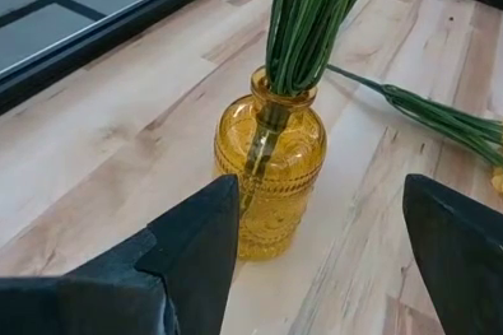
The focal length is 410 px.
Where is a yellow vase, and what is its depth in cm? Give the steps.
Position in the image: (270, 134)
Edge pixels: (214, 149), (312, 186)
Apparent span = √((312 - 214)² + (186 - 149)²) = 105 px
Real span ≈ 5.7 cm
Distance from the camera = focal length · real span / apparent span = 410 · 5.7 / 105 = 22.3 cm
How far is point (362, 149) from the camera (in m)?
0.36
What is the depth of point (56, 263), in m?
0.24
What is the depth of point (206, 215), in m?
0.08
